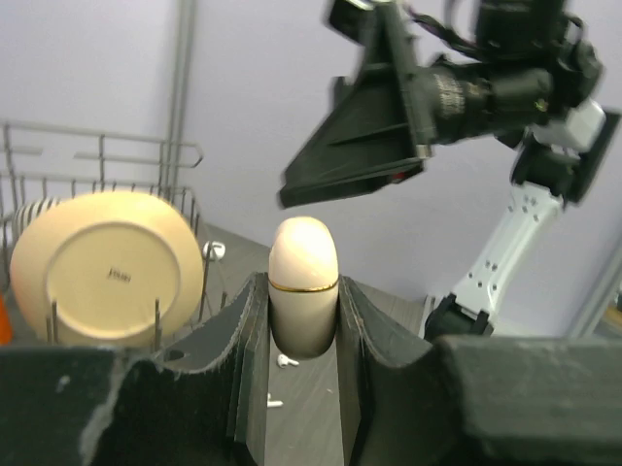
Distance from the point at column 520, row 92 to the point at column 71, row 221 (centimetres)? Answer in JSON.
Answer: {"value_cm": 42.7}
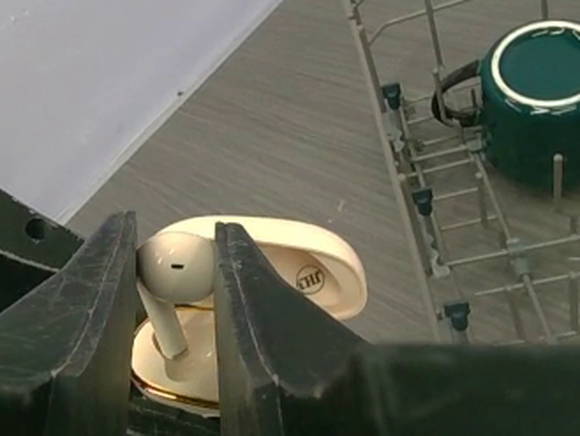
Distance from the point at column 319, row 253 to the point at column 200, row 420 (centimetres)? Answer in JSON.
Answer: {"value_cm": 4.7}
